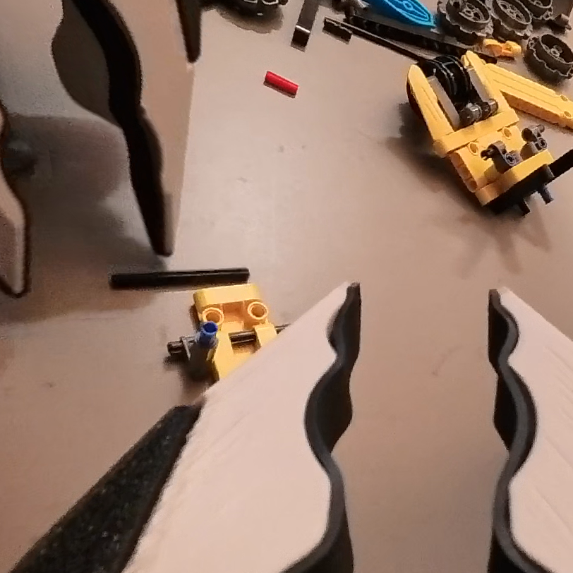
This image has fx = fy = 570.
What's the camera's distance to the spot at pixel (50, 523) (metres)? About 0.175 metres.
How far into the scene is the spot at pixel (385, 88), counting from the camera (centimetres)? I'd say 32.7 centimetres.
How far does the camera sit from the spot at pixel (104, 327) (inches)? That's 8.3 inches.
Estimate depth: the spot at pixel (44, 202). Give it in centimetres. It's roughly 23.5 centimetres from the lens.
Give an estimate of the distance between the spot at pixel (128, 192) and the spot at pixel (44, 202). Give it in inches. The distance is about 1.1 inches.
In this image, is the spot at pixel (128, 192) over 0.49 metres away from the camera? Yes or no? no
